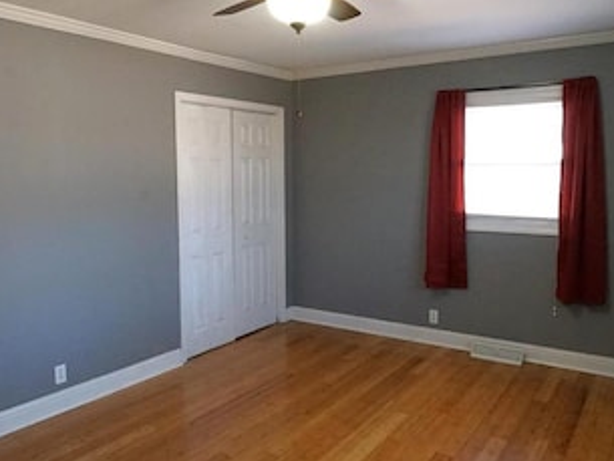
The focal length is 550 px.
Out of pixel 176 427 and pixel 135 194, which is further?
pixel 135 194

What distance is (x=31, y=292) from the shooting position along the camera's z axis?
11.0ft

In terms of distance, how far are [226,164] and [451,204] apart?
6.37 feet

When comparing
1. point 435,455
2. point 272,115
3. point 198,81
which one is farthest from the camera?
point 272,115

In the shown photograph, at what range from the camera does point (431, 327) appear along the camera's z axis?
481cm

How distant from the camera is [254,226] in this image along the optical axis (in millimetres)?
5105

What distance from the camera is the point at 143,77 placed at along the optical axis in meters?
3.92

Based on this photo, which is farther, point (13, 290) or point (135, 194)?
point (135, 194)

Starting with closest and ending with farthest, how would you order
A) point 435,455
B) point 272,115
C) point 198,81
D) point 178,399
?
point 435,455, point 178,399, point 198,81, point 272,115

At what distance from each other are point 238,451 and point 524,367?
237cm

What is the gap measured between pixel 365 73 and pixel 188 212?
202 centimetres

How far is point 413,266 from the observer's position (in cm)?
486

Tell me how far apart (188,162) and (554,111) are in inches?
112

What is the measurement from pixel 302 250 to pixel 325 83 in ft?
5.39

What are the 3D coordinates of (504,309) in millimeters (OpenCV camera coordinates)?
(1592, 627, 4445)

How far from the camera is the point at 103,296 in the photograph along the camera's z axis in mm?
3774

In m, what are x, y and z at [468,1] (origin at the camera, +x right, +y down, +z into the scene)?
(0.91, -1.30, 3.05)

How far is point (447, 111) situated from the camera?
4.46 m

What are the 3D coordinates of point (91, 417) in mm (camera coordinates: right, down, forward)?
(-1343, 1162, 3448)

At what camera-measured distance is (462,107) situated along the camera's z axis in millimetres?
4405

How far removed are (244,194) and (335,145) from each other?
38.6 inches

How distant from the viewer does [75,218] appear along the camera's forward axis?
3567 mm

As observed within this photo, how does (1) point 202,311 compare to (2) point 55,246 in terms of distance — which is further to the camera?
(1) point 202,311
